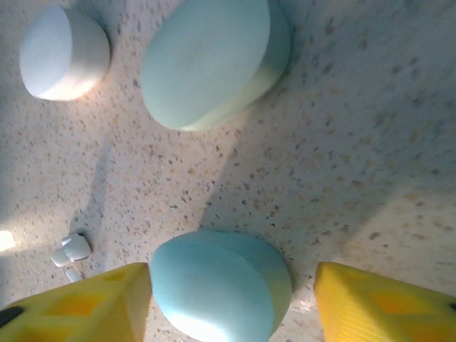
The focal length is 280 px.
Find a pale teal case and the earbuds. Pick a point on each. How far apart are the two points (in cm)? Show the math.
Pale teal case: at (213, 61), depth ≈ 8.8 cm
Earbuds: at (72, 253), depth ≈ 17.8 cm
Gap across the image ≈ 12.9 cm
Depth gap = 17.8 - 8.8 = 9.0 cm
Total distance = sqrt(gap across the image^2 + depth gap^2) = sqrt(12.9^2 + 9.0^2) = 15.7 cm
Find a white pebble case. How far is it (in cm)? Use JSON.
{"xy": [64, 53], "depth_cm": 13.7}
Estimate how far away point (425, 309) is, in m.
0.062
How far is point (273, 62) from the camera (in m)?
0.088
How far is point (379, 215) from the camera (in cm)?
9.1
